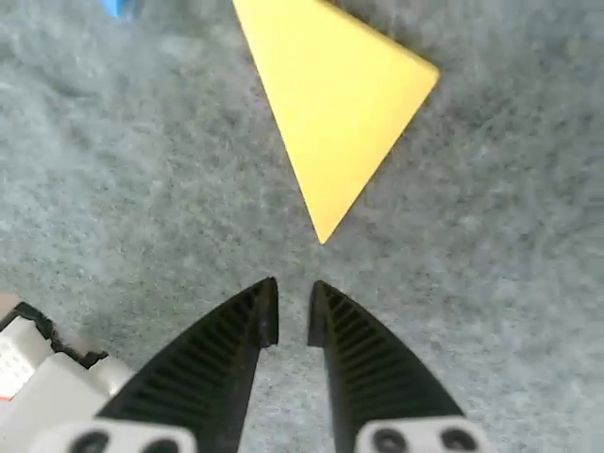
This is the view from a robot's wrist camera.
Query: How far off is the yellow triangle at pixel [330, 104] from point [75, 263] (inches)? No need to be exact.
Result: approx. 6 in
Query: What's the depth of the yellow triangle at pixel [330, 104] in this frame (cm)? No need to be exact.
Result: approx. 13 cm
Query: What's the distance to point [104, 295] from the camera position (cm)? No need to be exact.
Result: approx. 21 cm
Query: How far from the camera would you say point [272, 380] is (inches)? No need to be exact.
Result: approx. 9 in
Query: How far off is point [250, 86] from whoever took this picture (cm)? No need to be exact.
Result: approx. 14 cm
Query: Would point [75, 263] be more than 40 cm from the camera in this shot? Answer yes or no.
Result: no
